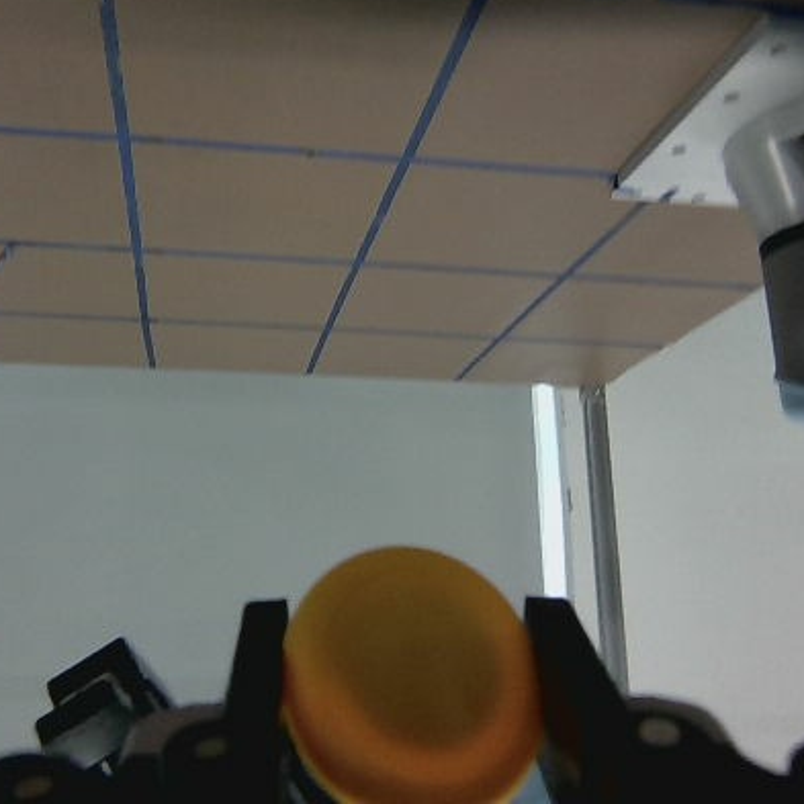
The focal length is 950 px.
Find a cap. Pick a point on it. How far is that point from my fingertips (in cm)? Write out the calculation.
Where the fingertips would meet: at (405, 655), depth ≈ 16.0 cm
Cap: at (410, 702), depth ≈ 13.5 cm
Ahead = object depth - fingertip depth = 13.5 - 16.0 = -2.5 cm
Right of the fingertips ≈ -0.1 cm
Down from the fingertips ≈ -0.2 cm
Distance = sqrt(ahead^2 + right^2 + down^2) = sqrt((-2.5)^2 + (-0.1)^2 + (-0.2)^2) = 2.5 cm
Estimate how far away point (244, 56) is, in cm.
67.2
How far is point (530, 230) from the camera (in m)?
0.95
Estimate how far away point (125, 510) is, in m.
2.48
